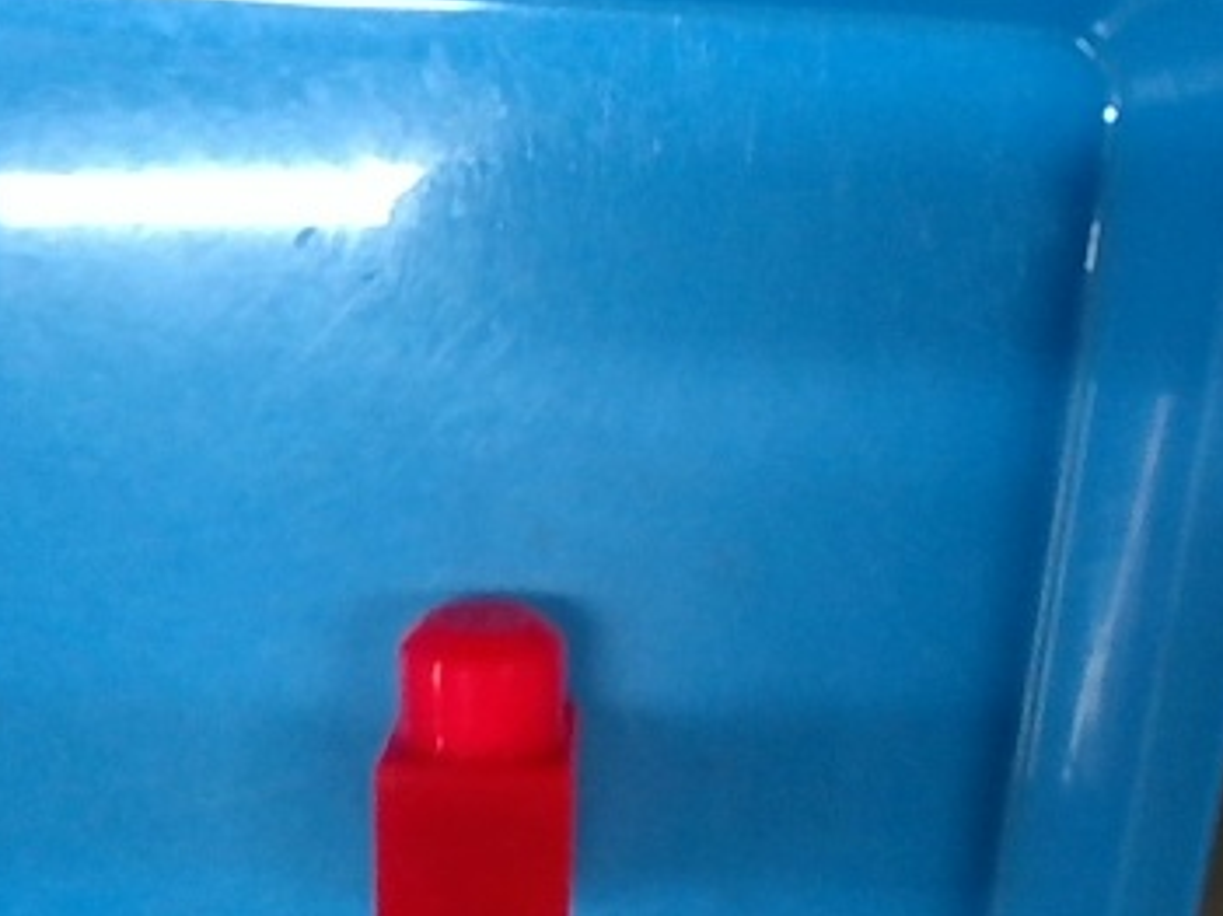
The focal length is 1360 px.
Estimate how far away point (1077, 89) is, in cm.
20.9
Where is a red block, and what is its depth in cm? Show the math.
Pixel: (476, 798)
Edge pixels: (375, 786), (574, 792)
Span in pixels = sqrt((574 - 375)^2 + (792 - 786)^2) = 199 px
Real span: about 3.1 cm
Distance from the camera = focal length * real span / span in pixels = 1360 * 3.1 / 199 = 21.2 cm
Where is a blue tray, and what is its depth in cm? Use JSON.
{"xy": [1186, 484], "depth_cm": 20.5}
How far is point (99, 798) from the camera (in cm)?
24.3
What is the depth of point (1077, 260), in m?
0.22
